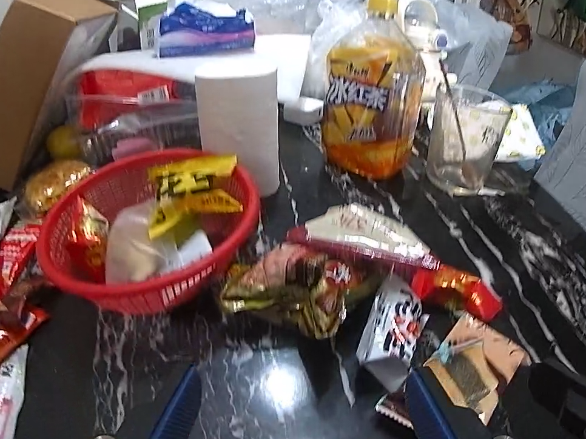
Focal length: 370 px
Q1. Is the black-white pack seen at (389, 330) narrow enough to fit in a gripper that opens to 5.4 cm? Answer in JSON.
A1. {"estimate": true}

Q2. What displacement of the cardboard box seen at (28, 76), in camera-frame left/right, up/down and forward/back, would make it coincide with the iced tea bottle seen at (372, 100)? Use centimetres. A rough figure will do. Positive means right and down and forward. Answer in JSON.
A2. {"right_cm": 37, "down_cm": 4, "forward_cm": 5}

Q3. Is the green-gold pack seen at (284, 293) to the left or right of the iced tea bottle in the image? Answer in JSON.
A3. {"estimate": "left"}

